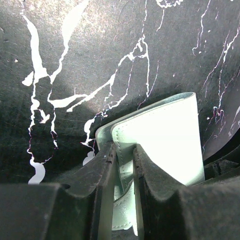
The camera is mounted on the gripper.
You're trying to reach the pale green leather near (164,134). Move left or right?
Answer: right
